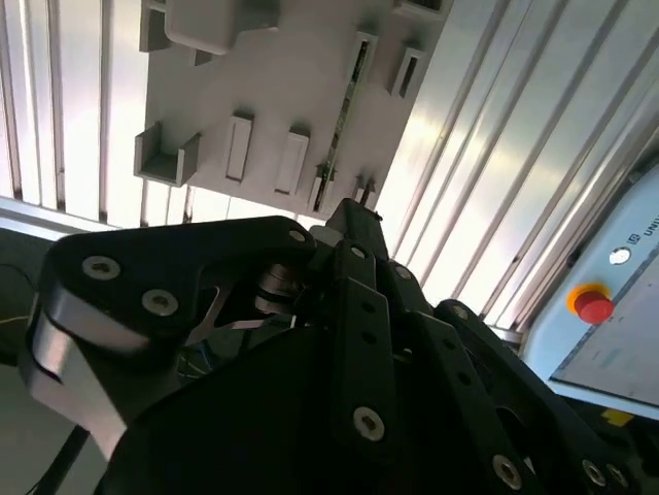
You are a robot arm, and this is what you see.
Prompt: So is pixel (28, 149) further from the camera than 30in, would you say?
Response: no

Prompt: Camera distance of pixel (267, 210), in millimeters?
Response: 382mm

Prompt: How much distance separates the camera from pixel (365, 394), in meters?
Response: 0.071m

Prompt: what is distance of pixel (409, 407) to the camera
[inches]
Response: 3.3in

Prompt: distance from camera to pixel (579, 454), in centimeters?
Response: 8.4cm

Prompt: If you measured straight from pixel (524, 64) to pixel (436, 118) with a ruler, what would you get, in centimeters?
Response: 7.5cm

